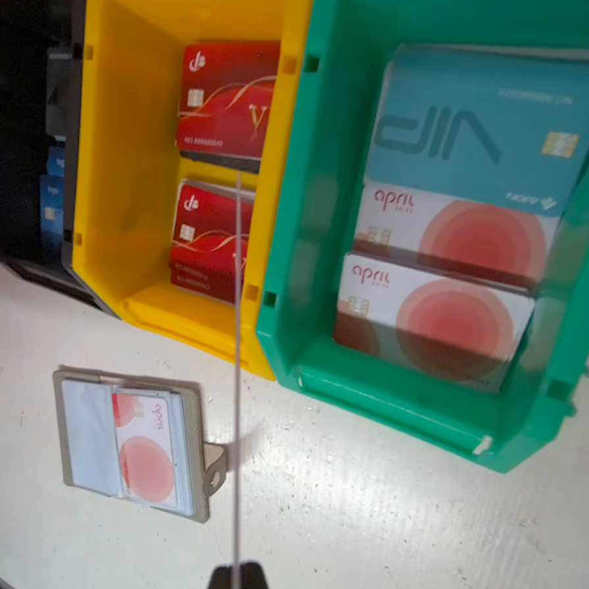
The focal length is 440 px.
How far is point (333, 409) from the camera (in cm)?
28.0
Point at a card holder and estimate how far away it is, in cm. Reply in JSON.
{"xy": [138, 456], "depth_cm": 36.1}
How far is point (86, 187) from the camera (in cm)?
24.1
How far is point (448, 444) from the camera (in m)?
0.217
